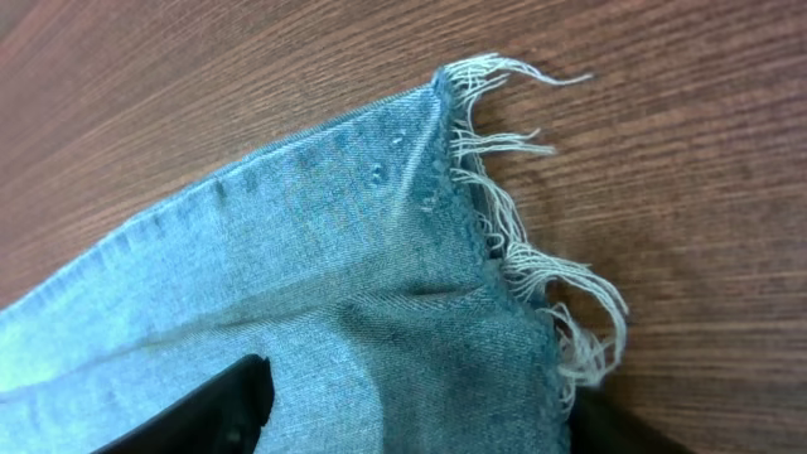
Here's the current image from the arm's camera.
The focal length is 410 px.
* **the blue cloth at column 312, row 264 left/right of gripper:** left
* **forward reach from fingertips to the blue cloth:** 4.2 centimeters
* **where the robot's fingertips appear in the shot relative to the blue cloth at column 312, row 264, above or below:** below
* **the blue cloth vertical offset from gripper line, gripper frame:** 0.6 centimeters up
